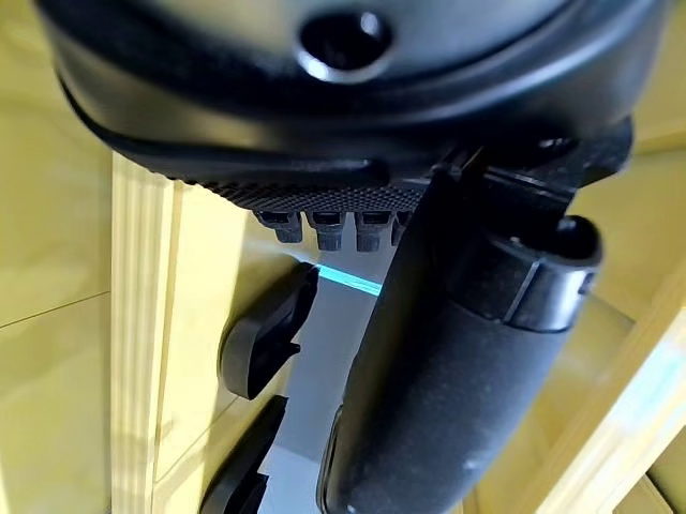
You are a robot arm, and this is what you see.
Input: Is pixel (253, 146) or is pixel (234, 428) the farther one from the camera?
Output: pixel (234, 428)
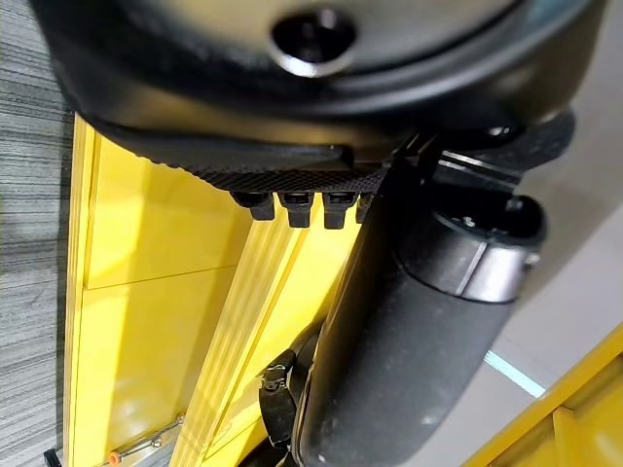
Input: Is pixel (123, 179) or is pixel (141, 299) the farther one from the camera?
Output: pixel (141, 299)
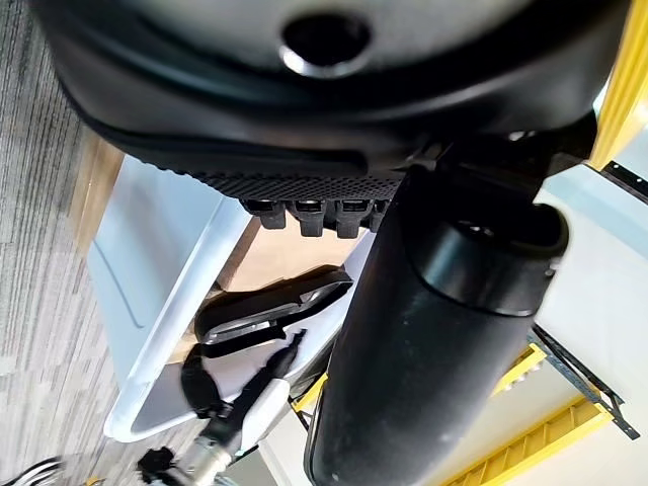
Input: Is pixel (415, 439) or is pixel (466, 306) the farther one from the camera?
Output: pixel (415, 439)
